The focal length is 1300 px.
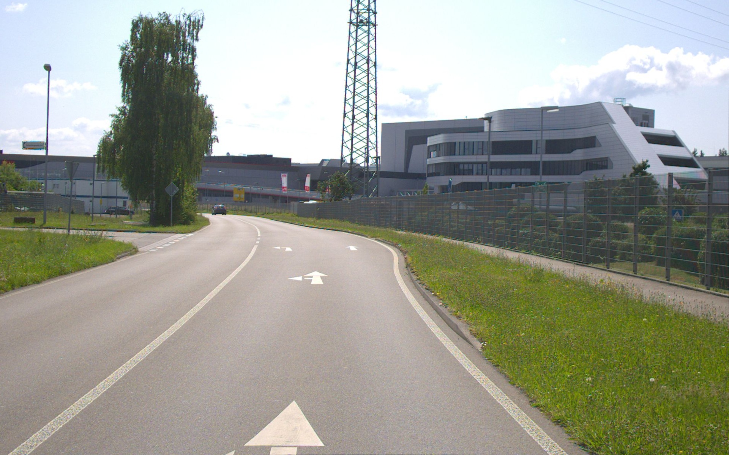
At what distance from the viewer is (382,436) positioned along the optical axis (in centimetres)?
878

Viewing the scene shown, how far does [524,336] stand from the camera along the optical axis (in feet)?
45.7

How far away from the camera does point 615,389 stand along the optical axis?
1021cm

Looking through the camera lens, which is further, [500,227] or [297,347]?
[500,227]

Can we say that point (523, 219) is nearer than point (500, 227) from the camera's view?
Yes

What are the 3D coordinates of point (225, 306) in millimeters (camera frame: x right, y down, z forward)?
(-2056, 1248, 19546)

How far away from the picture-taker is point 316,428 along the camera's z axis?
9.06 m

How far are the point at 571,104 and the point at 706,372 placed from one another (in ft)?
193

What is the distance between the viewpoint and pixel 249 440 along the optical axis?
8609 mm

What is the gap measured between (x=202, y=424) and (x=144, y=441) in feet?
2.79

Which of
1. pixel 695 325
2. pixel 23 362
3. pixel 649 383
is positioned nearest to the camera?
pixel 649 383

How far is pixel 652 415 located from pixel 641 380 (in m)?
1.60

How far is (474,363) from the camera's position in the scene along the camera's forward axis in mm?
12903

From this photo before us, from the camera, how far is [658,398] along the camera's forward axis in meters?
9.83

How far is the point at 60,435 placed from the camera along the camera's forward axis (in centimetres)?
871

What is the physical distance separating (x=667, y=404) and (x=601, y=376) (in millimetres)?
1775

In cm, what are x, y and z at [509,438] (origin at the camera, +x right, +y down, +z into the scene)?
(99, 144, 876)

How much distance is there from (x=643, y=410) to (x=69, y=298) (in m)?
13.9

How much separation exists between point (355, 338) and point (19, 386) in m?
4.92

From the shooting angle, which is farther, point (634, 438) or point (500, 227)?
point (500, 227)

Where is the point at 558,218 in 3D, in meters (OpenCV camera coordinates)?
(5.70, -0.12, 37.67)

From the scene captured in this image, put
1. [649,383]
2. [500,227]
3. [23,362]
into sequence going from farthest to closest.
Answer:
[500,227] > [23,362] > [649,383]

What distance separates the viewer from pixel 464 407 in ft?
32.9
